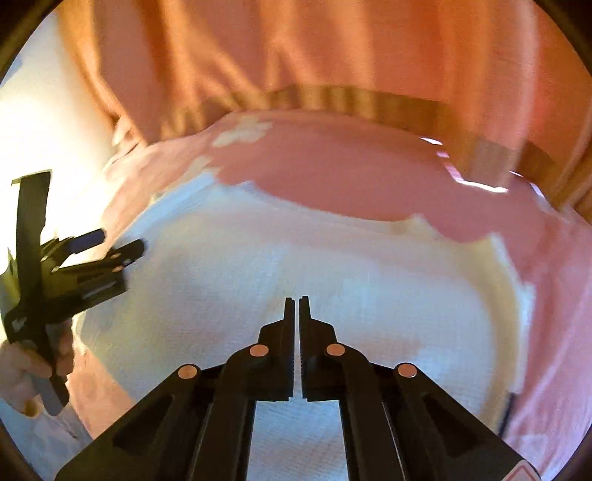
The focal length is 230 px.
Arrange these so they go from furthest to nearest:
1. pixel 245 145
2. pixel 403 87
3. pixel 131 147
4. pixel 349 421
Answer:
pixel 131 147, pixel 245 145, pixel 403 87, pixel 349 421

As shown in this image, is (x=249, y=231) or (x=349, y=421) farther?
(x=249, y=231)

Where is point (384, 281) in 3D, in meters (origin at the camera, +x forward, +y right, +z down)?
(0.192, 0.076, 0.030)

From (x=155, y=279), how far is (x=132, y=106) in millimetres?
419

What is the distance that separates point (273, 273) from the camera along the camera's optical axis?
8.23 inches

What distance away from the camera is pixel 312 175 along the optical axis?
0.289 metres

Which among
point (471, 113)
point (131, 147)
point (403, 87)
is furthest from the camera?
point (131, 147)

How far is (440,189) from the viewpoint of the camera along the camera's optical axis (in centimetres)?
25.0

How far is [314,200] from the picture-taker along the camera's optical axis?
10.45 inches

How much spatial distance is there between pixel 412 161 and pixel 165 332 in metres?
0.371

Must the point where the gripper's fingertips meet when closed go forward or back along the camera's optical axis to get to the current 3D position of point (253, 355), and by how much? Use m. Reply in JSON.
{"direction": "back", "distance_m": 0.055}

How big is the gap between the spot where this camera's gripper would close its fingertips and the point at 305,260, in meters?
0.088

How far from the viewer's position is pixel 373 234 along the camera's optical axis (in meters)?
0.225

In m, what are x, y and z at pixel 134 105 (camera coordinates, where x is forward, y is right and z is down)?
(0.334, -0.364, -0.316)

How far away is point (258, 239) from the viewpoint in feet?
0.771

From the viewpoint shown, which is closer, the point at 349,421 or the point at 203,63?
the point at 349,421

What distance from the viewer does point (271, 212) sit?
258 millimetres

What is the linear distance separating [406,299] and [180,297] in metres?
0.216

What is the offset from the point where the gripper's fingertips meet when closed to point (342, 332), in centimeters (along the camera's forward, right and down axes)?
(4.4, 3.4, 3.2)

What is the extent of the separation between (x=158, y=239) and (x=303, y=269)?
0.635 ft

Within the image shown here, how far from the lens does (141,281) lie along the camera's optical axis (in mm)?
223

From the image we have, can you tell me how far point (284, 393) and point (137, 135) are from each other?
0.598 meters

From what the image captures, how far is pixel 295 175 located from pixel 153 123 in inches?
15.87

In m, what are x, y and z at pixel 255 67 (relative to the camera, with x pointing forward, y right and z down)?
(0.294, -0.073, -0.307)

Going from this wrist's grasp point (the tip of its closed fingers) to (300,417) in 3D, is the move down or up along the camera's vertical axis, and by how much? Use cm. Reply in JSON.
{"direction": "down", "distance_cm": 9.2}

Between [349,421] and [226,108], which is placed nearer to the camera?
[349,421]

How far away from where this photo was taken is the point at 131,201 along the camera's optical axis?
1.093 feet
